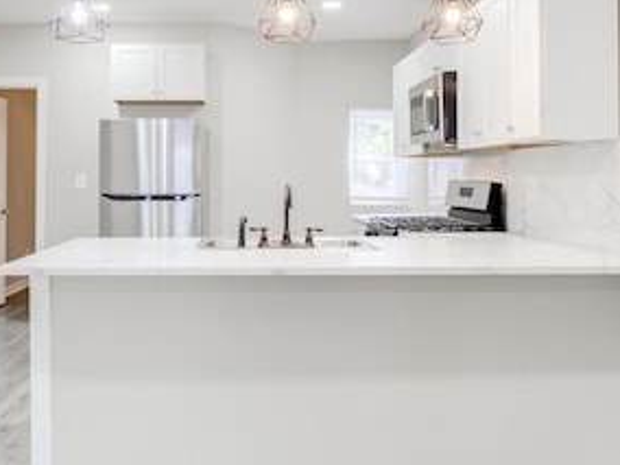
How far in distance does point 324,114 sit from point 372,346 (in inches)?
149

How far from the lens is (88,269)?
7.12ft

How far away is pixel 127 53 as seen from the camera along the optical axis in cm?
515

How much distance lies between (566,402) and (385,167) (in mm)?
3742

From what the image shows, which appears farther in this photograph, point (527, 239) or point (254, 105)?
point (254, 105)

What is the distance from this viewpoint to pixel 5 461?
2755 millimetres

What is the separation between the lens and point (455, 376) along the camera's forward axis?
272cm

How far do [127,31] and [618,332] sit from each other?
13.7ft

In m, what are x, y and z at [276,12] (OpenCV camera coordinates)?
(-0.14, -0.88, 2.60)

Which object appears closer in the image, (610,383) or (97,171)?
(610,383)

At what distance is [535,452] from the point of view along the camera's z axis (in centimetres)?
278

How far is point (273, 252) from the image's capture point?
2.59 metres

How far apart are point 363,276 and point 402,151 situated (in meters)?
2.82

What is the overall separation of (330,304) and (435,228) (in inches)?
67.4

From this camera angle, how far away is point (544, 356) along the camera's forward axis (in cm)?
275

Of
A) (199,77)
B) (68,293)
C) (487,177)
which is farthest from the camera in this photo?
(199,77)

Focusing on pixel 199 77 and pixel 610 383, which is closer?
pixel 610 383

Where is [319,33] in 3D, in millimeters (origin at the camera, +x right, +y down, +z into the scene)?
(74, -1761, 5867)

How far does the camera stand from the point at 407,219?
4580 millimetres

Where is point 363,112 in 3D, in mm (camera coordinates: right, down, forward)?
(467, -1111, 6200)

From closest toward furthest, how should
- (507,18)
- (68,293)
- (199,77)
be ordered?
(68,293), (507,18), (199,77)

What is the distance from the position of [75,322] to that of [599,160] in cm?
222

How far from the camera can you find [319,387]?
2654mm
